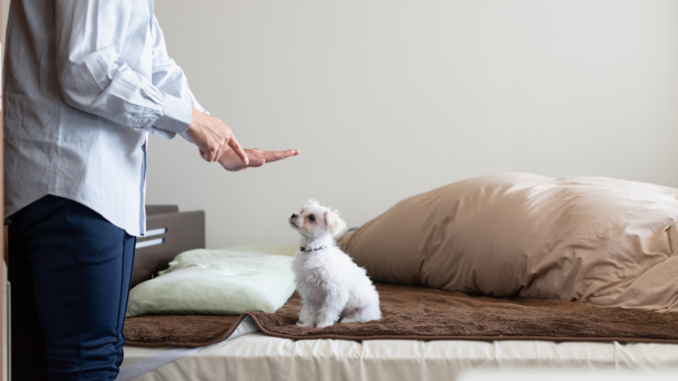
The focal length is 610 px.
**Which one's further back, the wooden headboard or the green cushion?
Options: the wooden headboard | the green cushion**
the wooden headboard

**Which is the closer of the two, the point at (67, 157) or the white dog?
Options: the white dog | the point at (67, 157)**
the point at (67, 157)

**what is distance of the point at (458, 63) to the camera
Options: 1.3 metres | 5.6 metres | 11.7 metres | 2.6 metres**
2.6 metres

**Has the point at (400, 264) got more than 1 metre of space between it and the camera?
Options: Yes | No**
Yes

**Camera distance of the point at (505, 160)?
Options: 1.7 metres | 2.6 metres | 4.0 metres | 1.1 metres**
2.6 metres

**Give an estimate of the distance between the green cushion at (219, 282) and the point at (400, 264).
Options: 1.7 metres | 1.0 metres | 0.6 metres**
0.6 metres

